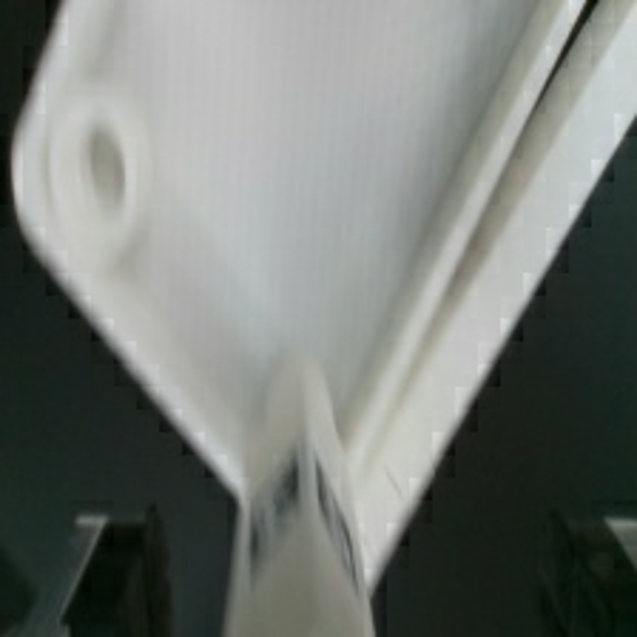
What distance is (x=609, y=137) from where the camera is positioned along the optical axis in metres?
0.186

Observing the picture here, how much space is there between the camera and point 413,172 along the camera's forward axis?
20.9 cm

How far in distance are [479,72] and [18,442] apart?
239 mm

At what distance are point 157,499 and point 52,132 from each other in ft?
0.353

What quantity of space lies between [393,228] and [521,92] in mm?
62

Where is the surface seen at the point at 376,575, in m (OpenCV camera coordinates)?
(0.028, 0.078, 0.238)

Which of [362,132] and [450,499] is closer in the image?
[362,132]

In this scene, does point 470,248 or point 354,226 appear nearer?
point 470,248

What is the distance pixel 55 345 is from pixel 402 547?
7.08 inches

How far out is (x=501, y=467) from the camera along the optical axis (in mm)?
234

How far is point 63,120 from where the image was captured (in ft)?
0.570

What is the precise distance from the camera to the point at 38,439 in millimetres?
218

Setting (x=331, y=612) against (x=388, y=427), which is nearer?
(x=331, y=612)

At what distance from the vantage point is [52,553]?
0.742 ft

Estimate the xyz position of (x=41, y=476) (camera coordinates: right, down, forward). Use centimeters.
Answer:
(-13.8, 4.5, 22.0)

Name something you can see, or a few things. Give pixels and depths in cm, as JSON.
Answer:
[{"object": "leg", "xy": [300, 527], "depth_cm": 12.9}, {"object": "tabletop", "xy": [257, 228], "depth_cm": 20.8}]

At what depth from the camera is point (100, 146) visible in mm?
188

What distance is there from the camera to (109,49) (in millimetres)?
192
